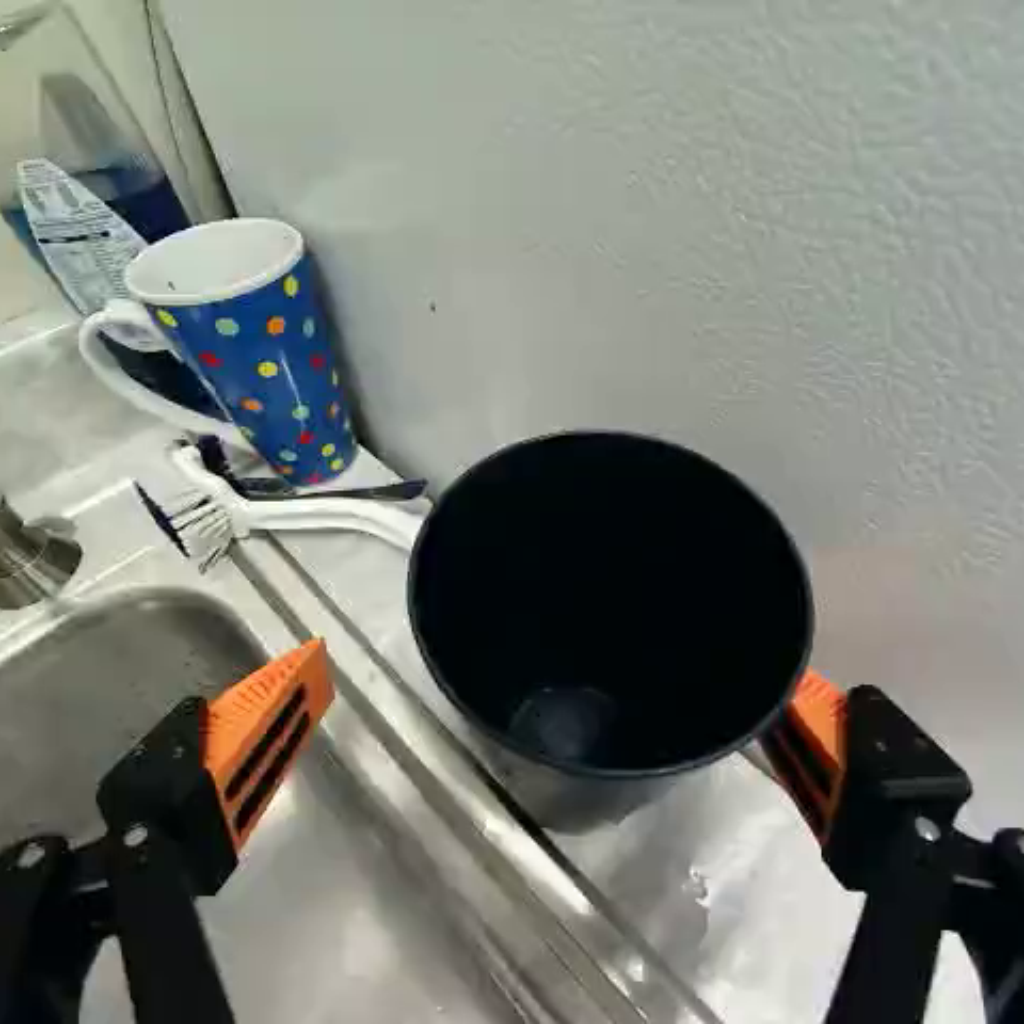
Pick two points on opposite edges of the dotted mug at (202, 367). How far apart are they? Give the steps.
Actual size ≈ 12.6 cm
Edge pixels: (116, 391), (326, 335)
Size in pixels = sqrt((326 - 116)^2 + (391 - 335)^2) = 217 px
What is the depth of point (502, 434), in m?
0.247
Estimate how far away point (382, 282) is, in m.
0.248
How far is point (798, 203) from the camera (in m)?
0.105
